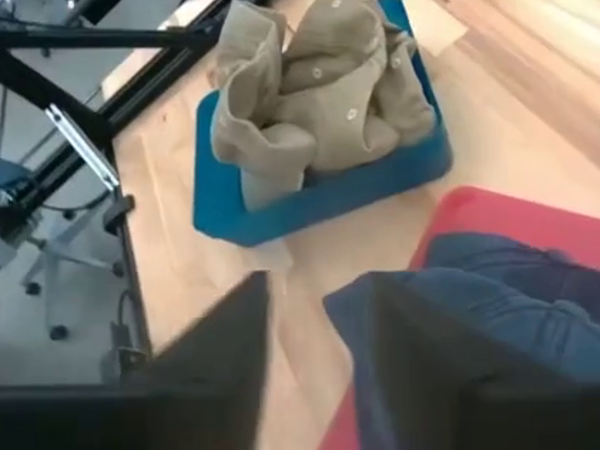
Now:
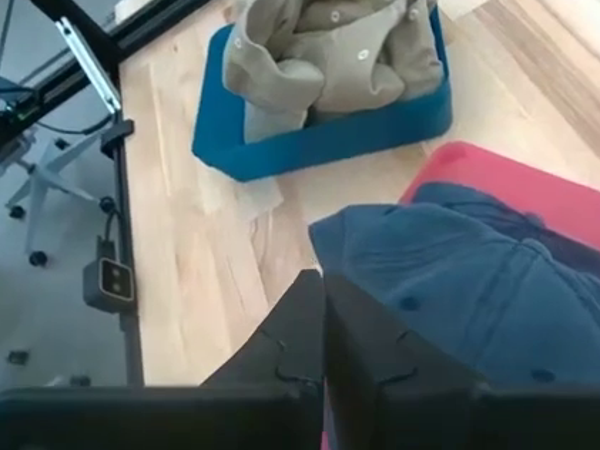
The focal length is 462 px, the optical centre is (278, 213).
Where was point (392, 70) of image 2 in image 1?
[384, 122]
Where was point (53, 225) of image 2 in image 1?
[69, 297]
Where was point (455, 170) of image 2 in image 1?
[465, 215]
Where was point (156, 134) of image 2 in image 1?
[156, 206]
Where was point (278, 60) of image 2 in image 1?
[267, 127]
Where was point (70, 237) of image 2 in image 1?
[88, 306]
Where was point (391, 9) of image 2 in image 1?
[372, 62]
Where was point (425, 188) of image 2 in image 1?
[439, 240]
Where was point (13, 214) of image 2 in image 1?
[29, 291]
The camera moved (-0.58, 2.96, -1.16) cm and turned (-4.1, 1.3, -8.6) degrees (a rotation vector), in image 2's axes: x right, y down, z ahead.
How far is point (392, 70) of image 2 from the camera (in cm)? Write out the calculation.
Same point in image 1: (384, 122)
Lens distortion: small
Without the rotation = (384, 122) rotated by (4.1, -1.3, 8.6) degrees = (390, 104)
Disparity in y = 104 - 70 = 34 px
Pixels from centre = 104 - 213 = -109 px
Depth = (focal length · move down - pixels from centre · move ahead) / disparity = (462 · 2.96 - (-109) · (-1.16)) / 34 = (1367.52 - 126.44) / 34 = 1241.08 / 34 = 36.5 cm
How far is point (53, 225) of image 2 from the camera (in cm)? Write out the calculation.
Same point in image 1: (69, 297)
Lens distortion: small
Without the rotation = (69, 297) rotated by (4.1, -1.3, 8.6) degrees = (50, 231)
Disparity in y = 231 - 225 = 6 px, too small to triangulate
Estimated depth ≈ 215.8 cm
